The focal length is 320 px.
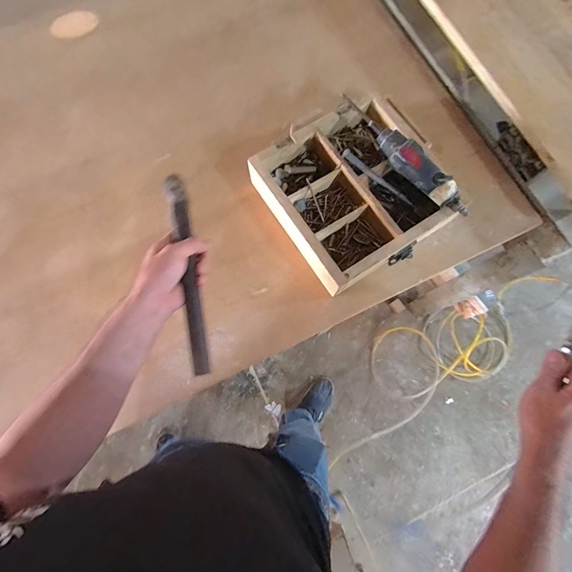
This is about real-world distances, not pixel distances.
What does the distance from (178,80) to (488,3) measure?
0.72 meters

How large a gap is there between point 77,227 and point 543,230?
3.278ft

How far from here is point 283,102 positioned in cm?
74.7

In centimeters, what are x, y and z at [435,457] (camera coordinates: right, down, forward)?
(61.4, 70.3, 132.1)

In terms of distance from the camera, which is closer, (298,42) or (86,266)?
(86,266)

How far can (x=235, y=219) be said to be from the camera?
670 millimetres

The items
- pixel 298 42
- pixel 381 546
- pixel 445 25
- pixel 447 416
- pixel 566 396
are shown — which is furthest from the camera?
pixel 447 416

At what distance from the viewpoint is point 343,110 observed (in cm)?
64.2

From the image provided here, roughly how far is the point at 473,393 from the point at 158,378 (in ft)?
4.25

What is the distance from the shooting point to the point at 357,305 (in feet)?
2.06

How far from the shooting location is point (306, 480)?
56.5cm

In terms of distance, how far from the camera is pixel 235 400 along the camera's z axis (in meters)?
1.36

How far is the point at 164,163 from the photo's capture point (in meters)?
0.69

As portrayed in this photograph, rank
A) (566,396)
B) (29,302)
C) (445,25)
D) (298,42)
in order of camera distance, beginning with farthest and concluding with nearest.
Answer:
(298,42)
(445,25)
(29,302)
(566,396)

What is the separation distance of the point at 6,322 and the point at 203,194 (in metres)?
0.45

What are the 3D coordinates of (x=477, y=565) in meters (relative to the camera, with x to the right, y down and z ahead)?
(0.210, 0.306, 0.354)

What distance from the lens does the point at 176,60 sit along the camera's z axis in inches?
30.54

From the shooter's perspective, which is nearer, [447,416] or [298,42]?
[298,42]

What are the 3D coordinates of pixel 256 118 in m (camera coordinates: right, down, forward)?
(-0.066, -0.382, 0.735)

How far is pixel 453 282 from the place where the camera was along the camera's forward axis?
1076 mm

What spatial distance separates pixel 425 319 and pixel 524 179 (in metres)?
0.86

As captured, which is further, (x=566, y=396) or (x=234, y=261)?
(x=234, y=261)

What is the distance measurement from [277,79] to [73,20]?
0.53 meters
